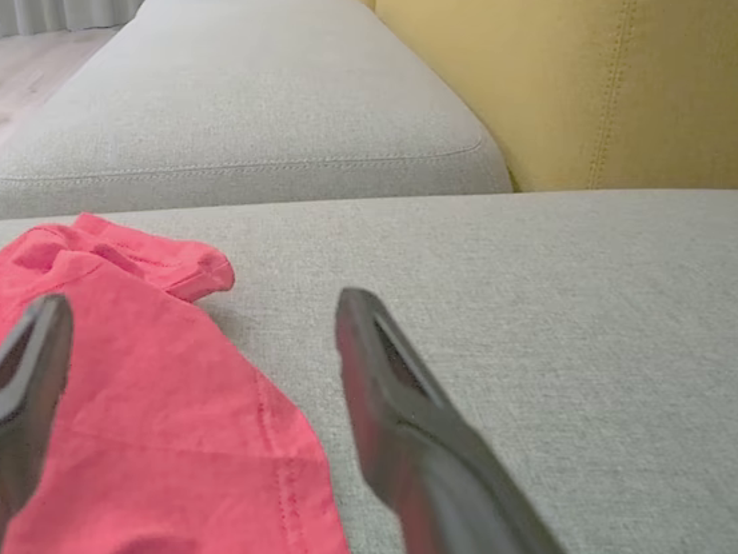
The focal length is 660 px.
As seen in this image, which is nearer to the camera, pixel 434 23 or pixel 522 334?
pixel 522 334

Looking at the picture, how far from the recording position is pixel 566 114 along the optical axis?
2.154ft

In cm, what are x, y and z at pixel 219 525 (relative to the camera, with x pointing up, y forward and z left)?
(-7.7, 20.2, 4.6)

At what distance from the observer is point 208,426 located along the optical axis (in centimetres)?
22.0

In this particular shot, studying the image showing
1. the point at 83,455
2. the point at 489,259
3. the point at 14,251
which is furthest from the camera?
the point at 489,259

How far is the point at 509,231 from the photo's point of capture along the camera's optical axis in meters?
0.415

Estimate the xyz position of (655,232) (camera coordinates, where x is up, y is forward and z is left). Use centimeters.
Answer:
(2.5, 42.3, -15.7)

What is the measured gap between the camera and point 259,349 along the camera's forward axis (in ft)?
0.947

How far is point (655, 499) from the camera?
0.796 ft

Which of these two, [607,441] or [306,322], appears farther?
[306,322]

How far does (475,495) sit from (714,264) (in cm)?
35.2

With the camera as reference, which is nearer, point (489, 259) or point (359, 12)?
point (489, 259)

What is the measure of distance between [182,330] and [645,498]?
0.163 m

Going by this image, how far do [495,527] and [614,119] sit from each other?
60.5cm

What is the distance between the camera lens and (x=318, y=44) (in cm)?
95.8

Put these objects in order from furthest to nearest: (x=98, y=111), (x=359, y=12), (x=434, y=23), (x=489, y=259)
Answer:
(x=359, y=12)
(x=434, y=23)
(x=98, y=111)
(x=489, y=259)

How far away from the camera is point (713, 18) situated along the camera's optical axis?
1.889 feet

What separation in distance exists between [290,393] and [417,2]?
3.383ft

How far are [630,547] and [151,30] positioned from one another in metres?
1.169

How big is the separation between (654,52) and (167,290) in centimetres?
48.0

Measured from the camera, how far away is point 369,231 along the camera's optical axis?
40.8 centimetres

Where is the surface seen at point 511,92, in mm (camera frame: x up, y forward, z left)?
(194, 747, -144)

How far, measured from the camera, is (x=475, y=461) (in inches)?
3.16
